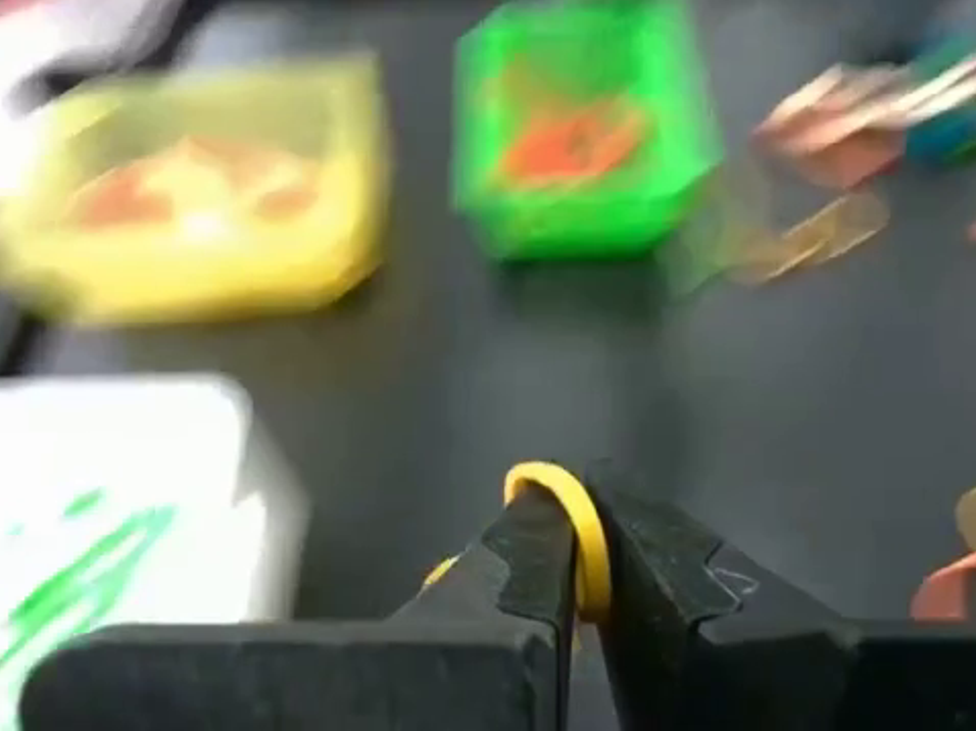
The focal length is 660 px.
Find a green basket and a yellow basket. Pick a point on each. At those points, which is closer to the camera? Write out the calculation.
Green basket: at (603, 47), depth ~ 40.6 cm
Yellow basket: at (194, 211), depth ~ 36.8 cm
Depths: 36.8 < 40.6
Closer: yellow basket
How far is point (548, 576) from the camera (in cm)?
6.6
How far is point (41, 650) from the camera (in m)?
0.269
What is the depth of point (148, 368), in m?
0.355
